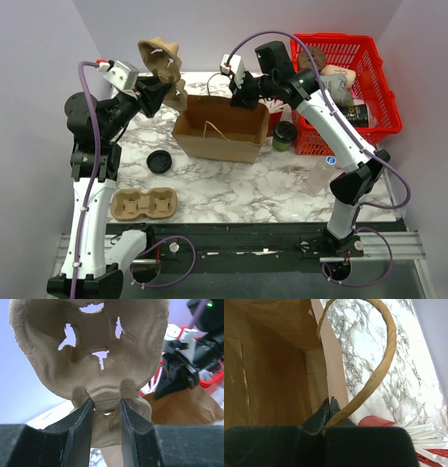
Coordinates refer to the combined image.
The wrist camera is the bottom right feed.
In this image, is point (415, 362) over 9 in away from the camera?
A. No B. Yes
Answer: B. Yes
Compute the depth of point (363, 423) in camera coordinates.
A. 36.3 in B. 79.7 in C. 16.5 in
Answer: C. 16.5 in
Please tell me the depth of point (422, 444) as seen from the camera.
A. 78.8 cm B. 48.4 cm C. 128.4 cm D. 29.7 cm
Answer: D. 29.7 cm
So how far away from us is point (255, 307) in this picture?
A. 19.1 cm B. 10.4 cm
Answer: A. 19.1 cm
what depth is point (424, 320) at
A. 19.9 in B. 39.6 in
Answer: A. 19.9 in
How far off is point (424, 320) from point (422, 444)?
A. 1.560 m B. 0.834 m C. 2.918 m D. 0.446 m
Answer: D. 0.446 m
